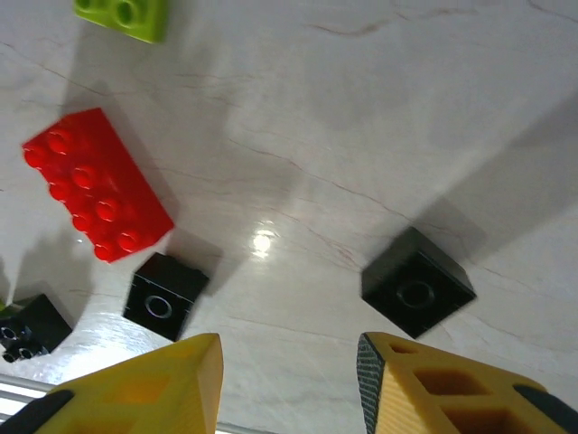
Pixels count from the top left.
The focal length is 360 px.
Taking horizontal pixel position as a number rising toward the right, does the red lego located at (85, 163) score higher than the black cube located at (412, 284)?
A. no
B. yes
A
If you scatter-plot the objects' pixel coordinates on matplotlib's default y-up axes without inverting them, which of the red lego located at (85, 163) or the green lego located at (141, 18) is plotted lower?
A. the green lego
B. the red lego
A
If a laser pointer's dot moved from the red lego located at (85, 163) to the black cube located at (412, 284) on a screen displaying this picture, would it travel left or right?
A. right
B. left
A
